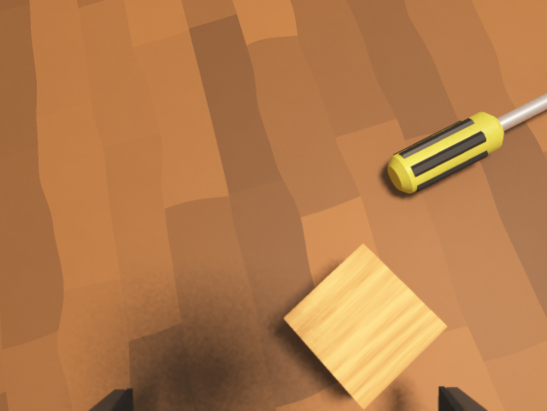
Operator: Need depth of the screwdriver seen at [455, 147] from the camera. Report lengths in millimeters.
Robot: Around 177 mm
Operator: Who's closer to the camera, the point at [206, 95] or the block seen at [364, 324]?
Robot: The block seen at [364, 324]
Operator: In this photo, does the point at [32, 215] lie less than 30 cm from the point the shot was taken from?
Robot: Yes
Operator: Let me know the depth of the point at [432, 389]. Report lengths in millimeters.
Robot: Around 169 mm
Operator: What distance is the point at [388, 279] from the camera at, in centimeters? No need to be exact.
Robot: Around 15 cm
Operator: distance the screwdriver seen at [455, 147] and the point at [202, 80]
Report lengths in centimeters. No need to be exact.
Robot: Around 12 cm
